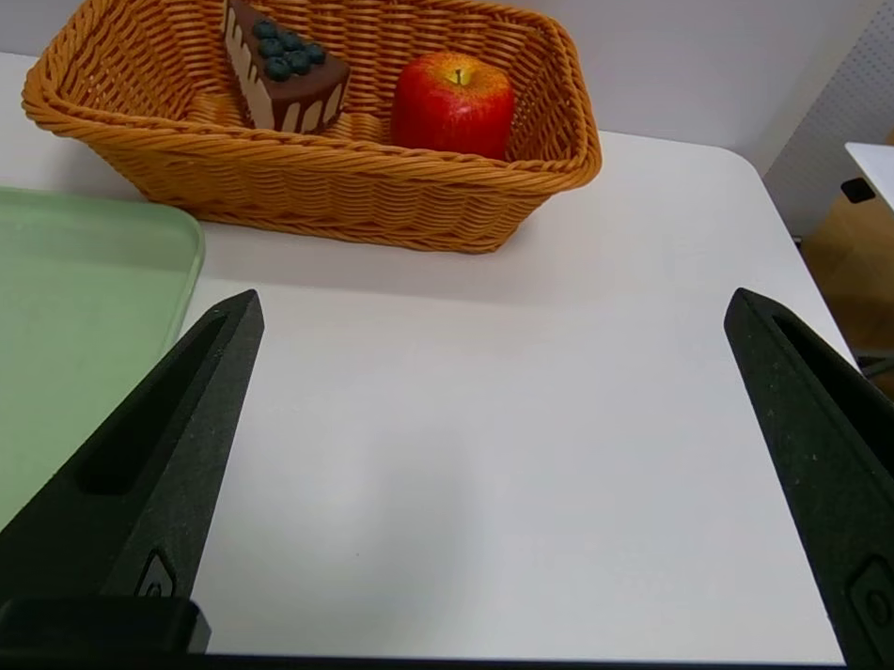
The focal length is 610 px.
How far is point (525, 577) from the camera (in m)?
0.266
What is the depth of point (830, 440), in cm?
9.1
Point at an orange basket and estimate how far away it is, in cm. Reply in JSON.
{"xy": [321, 181], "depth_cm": 32.6}
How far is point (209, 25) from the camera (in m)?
0.422
